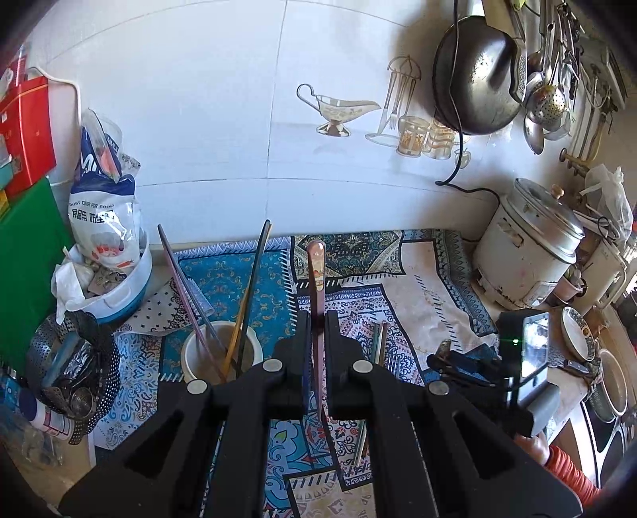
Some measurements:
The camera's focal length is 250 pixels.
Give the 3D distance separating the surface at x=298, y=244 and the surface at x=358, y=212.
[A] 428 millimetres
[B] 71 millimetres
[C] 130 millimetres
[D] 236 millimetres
C
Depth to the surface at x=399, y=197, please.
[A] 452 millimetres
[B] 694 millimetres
A
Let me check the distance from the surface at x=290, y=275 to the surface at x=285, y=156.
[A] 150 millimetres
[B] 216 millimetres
B
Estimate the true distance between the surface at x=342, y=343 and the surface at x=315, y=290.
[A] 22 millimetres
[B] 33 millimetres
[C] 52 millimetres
B
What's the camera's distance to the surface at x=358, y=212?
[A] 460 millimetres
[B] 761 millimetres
A
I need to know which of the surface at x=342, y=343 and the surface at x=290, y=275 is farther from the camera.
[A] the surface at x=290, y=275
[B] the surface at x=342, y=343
A
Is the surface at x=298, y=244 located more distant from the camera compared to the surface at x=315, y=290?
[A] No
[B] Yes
B
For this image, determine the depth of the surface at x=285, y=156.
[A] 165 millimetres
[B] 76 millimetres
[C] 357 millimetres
C
